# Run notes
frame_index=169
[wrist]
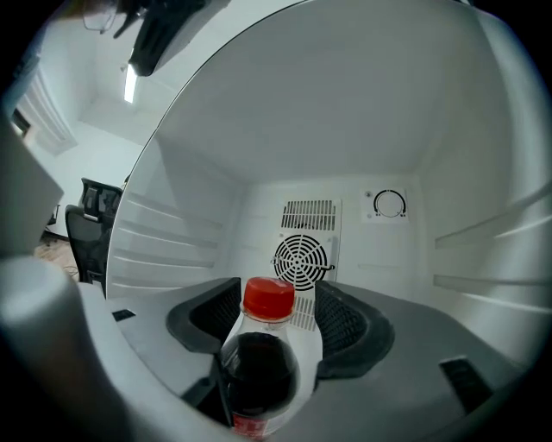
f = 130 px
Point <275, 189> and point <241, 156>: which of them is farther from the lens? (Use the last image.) point <275, 189>
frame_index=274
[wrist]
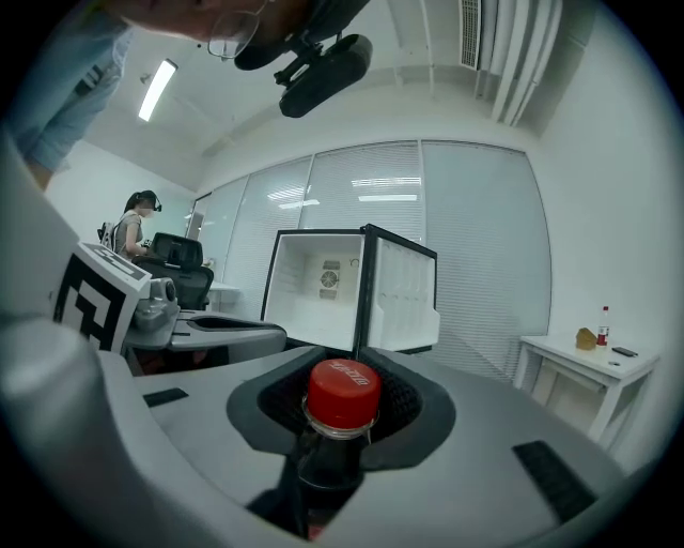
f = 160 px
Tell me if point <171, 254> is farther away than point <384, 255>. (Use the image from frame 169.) yes
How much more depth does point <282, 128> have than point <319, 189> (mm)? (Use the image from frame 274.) about 394 millimeters
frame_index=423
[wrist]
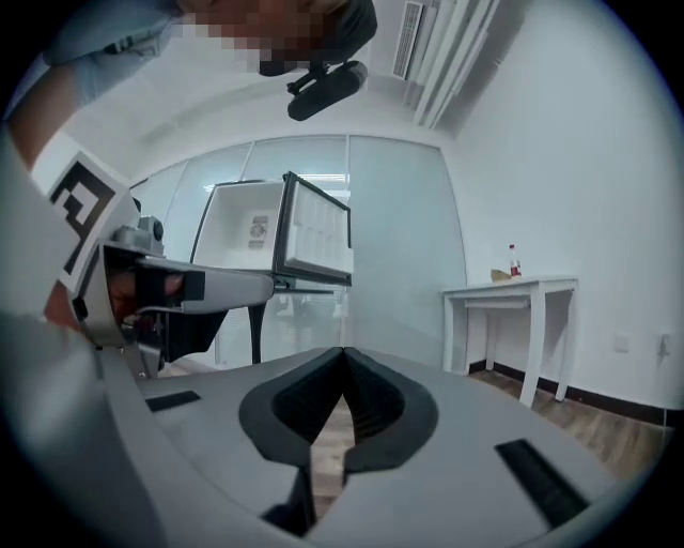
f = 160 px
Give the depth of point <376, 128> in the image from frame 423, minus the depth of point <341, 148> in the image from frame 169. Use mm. 1367 millimeters
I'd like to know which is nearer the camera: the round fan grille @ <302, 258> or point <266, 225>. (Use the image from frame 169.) the round fan grille @ <302, 258>
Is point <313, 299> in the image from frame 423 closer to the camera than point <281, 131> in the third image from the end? no
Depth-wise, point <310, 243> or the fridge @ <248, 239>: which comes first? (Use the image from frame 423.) point <310, 243>
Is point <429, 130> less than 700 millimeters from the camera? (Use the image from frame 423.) no
